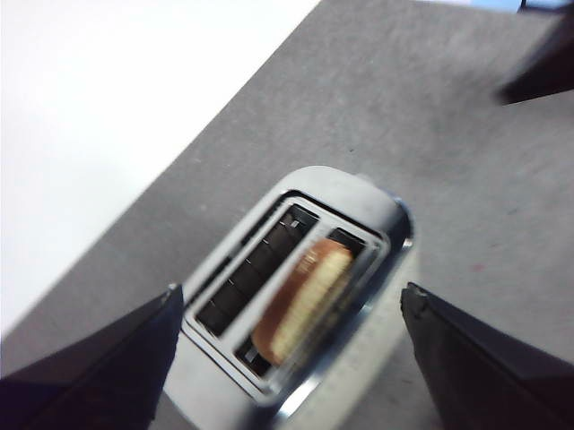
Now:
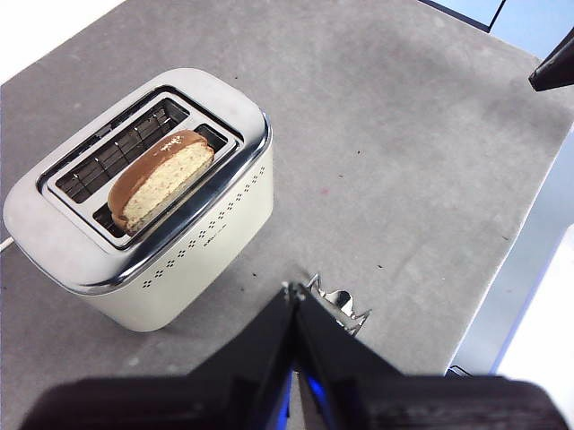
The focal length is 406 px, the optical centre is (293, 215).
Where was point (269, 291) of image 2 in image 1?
[429, 401]
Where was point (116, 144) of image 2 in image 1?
[248, 262]
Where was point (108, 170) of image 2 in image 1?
[244, 290]
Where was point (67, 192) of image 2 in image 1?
[207, 322]
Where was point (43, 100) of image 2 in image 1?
[174, 206]
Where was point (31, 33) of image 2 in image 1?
[158, 146]
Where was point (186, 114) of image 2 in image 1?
[316, 218]
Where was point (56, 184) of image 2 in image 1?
[195, 317]
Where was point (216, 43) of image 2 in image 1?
[325, 118]
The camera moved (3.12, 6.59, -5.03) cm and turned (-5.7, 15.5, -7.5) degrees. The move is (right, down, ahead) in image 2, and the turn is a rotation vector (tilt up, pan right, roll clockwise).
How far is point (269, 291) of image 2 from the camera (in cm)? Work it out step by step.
Same point in image 1: (429, 401)
Lens distortion: small
With the camera's turn undone = (429, 401) rotated by (5.7, -15.5, 7.5) degrees = (291, 355)
Parallax in y = 355 - 291 = 64 px
Pixels from centre = 355 - 215 = 140 px
Depth = (focal length * move down - pixels from centre * move ahead) / parallax = (406 * 6.59 - 140 * (-5.03)) / 64 = (2675.54 - (-704.2)) / 64 = 3379.74 / 64 = 52.8 cm
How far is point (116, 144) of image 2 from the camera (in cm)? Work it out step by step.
Same point in image 1: (248, 262)
Lens distortion: small
With the camera's turn undone = (248, 262) rotated by (5.7, -15.5, 7.5) degrees = (128, 209)
Parallax in y = 209 - 144 = 65 px
Pixels from centre = 209 - 215 = -6 px
Depth = (focal length * move down - pixels from centre * move ahead) / parallax = (406 * 6.59 - (-6) * (-5.03)) / 65 = (2675.54 - 30.18) / 65 = 2645.36 / 65 = 40.7 cm
